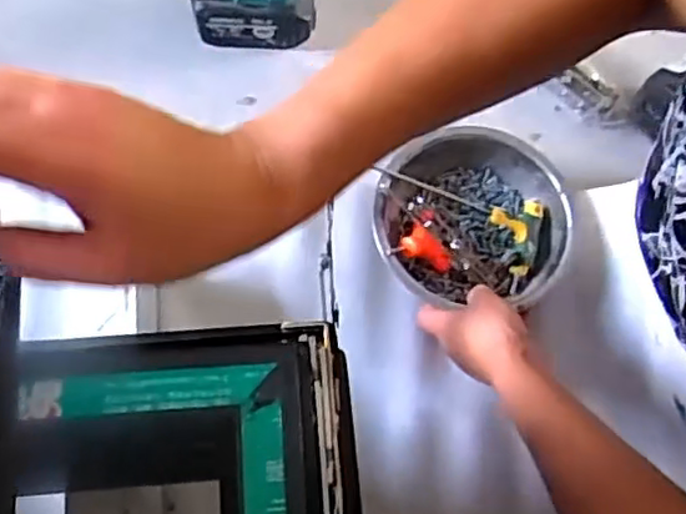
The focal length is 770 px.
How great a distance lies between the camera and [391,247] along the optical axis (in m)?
0.684

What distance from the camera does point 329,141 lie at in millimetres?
314

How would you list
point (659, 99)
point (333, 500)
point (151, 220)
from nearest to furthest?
point (151, 220) → point (333, 500) → point (659, 99)

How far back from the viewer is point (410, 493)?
66.2cm

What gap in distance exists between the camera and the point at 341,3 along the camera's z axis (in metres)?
0.853

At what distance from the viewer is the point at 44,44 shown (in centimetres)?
79.0

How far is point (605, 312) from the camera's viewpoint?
2.399 ft

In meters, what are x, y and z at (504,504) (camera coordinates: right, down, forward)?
(0.139, 0.213, 0.655)

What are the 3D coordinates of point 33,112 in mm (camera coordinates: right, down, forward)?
(-109, -51, 272)

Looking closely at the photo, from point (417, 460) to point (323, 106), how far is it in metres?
0.436

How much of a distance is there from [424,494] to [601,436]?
22.2 cm

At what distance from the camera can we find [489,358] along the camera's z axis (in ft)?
1.865

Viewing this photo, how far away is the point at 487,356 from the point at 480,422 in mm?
126

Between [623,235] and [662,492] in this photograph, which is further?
[623,235]

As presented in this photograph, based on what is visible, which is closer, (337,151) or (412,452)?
(337,151)

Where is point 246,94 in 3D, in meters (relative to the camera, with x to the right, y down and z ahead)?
(-0.100, -0.168, 0.801)

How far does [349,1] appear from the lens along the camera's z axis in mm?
859

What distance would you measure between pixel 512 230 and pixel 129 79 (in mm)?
417

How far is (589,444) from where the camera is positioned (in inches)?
18.71

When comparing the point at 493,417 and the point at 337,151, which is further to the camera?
the point at 493,417

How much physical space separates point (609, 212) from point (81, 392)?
50.0cm

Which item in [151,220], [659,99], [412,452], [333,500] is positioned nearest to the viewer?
[151,220]

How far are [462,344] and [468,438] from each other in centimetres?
10.6
